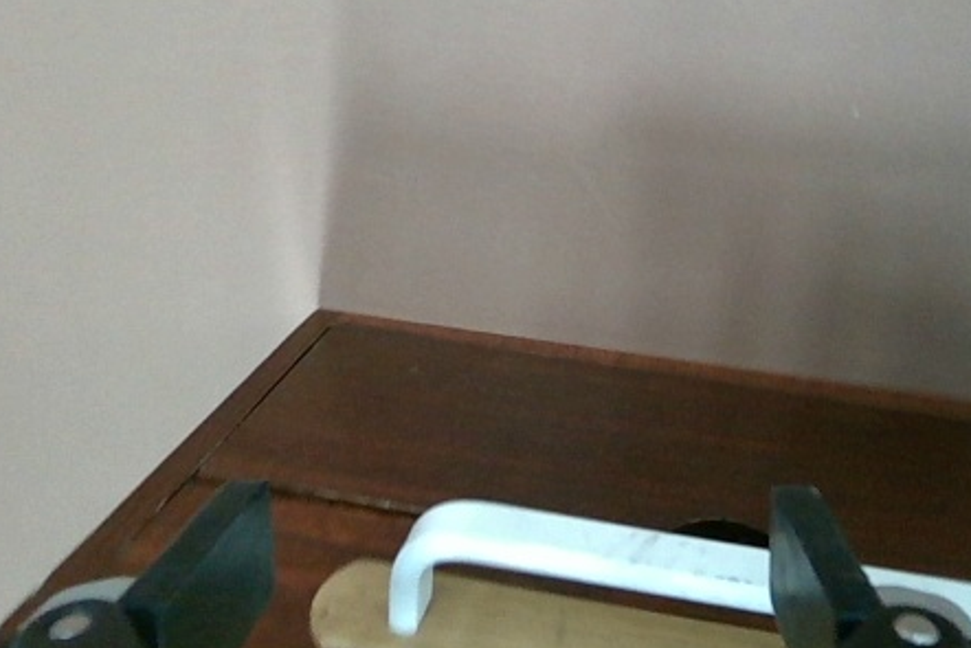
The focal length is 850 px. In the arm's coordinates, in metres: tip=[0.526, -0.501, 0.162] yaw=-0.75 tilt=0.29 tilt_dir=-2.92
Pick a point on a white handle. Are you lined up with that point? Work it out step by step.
White handle: at (510, 539)
Where the gripper would land: (620, 227)
Error right in the picture ≈ -0.008 m
Error up in the picture ≈ -0.021 m
Picture right, in the arm's axes = (cos(yaw), sin(yaw)) = (cos(-0.75), sin(-0.75)) = (0.732, -0.682)
Picture up, in the arm's axes = (-sin(yaw), cos(yaw)) = (0.682, 0.732)
Move = error right × picture right + error up × picture up = -0.008 × (0.732, -0.682) + (-0.021) × (0.682, 0.732) = (-0.020, -0.010) m
New position = tip + move = (0.526, -0.501) + (-0.020, -0.010) = (0.506, -0.511) m
Distance to move = √((-0.020)² + (-0.010)²) = 0.022 m
Lined up (within 0.02 m)? 0.022 ≥ 0.02, so no
